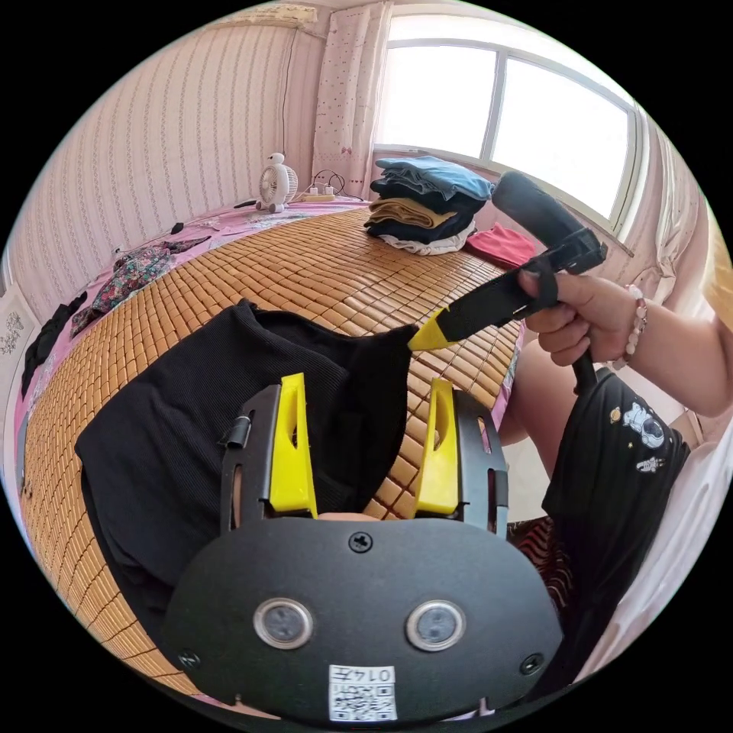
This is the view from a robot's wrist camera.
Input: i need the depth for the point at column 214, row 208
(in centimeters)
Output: 112.9
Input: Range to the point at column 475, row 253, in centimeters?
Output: 61.6
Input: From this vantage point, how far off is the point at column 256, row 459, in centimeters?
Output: 6.8
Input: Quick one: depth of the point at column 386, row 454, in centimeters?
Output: 19.9
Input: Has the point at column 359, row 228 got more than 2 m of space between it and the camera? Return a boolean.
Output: false
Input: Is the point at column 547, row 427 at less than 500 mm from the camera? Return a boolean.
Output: true
